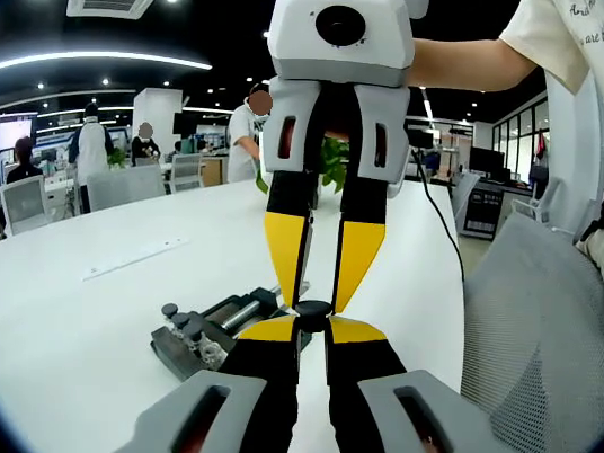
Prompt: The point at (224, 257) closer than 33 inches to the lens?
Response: Yep.

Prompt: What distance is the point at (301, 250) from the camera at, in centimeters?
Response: Its depth is about 11.5 centimeters.

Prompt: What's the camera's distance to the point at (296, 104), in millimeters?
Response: It's about 124 millimeters away.

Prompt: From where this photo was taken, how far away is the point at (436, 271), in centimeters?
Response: Looks like 41.5 centimeters.

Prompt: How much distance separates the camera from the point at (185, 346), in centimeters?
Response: Close to 18.5 centimeters.

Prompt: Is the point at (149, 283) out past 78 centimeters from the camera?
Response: Nope.

